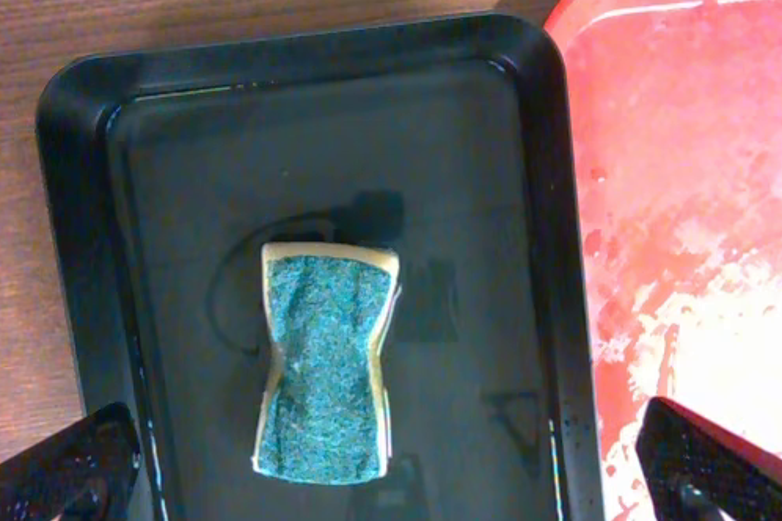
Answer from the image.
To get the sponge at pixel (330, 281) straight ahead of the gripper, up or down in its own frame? Move down.
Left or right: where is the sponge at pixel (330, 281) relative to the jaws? Left, I think.
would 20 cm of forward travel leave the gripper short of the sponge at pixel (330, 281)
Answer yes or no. no
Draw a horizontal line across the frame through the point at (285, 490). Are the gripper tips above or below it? The gripper tips appear above the point at (285, 490) in the frame.
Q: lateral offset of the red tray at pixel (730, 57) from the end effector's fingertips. 0.153 m to the right, roughly.
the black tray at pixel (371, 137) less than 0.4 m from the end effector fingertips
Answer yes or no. yes
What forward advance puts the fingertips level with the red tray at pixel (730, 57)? 0.172 m more.
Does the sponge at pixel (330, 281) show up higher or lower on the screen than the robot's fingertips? The sponge at pixel (330, 281) is higher in the photo.
